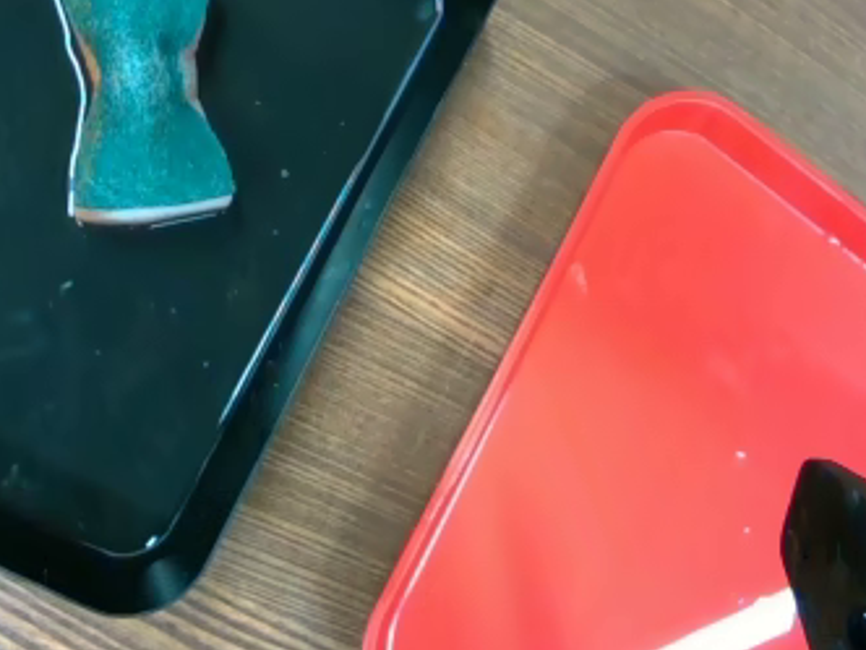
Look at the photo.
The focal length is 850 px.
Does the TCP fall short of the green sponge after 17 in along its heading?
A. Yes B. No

B

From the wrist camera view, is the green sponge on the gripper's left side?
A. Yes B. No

A

